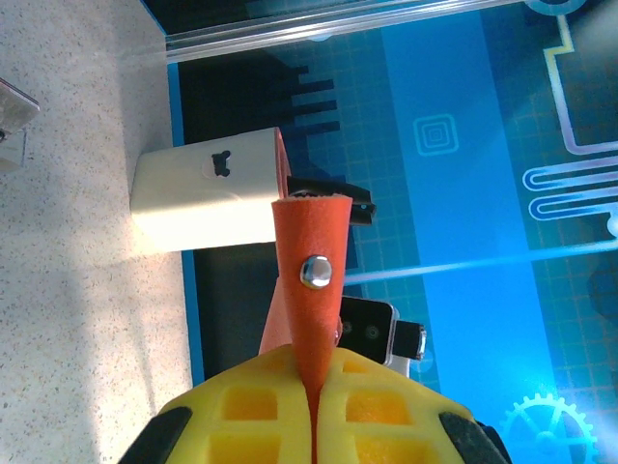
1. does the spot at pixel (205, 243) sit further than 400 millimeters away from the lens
yes
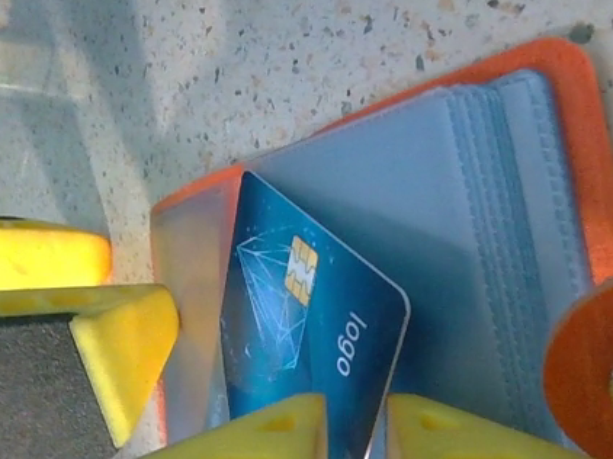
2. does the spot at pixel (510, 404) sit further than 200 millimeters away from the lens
no
